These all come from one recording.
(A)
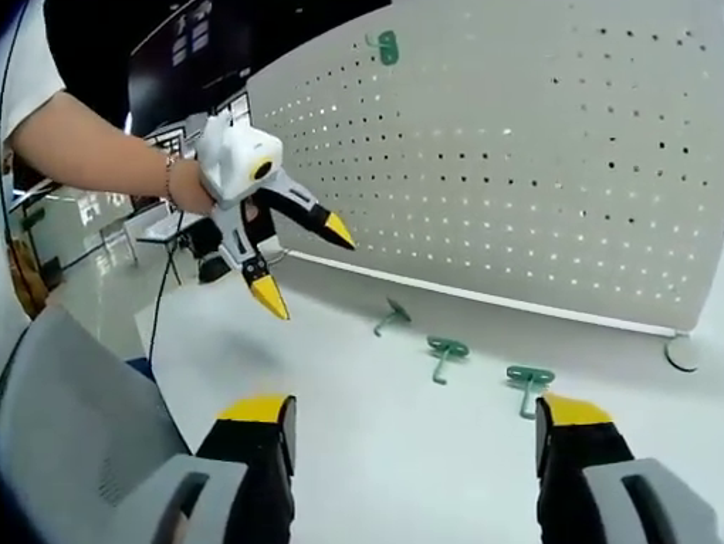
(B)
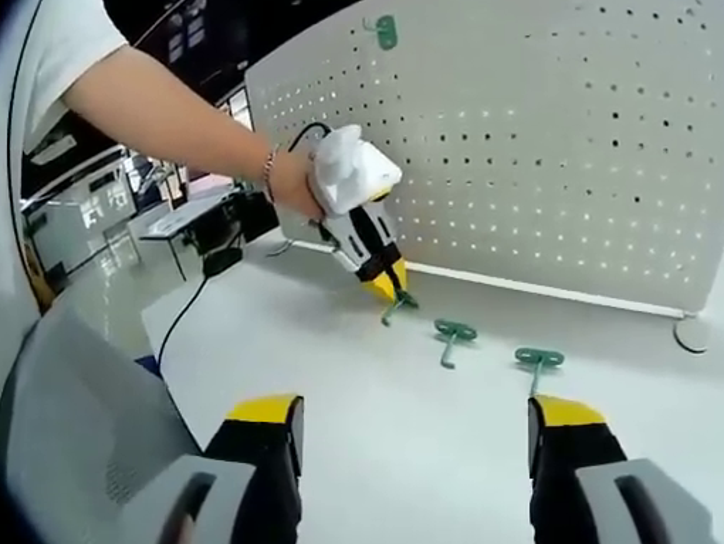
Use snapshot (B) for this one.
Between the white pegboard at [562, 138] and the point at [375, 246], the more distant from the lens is the point at [375, 246].
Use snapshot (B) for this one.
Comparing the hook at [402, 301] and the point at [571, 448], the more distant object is the hook at [402, 301].
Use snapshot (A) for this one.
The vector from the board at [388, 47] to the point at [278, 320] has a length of 14.9 inches.
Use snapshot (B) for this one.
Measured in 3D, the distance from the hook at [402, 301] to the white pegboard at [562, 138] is 10.0 inches.
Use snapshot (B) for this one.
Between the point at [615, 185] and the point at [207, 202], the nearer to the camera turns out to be the point at [615, 185].
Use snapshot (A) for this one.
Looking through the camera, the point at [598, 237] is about 8.8 inches away.
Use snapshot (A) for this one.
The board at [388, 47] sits 10.8 inches from the camera.
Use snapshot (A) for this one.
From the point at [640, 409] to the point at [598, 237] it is 6.8 inches.
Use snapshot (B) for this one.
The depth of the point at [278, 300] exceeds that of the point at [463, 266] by 2.9 inches.
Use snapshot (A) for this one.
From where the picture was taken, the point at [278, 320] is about 16.1 inches away.
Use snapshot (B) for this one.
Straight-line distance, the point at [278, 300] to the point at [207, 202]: 21.0 inches.
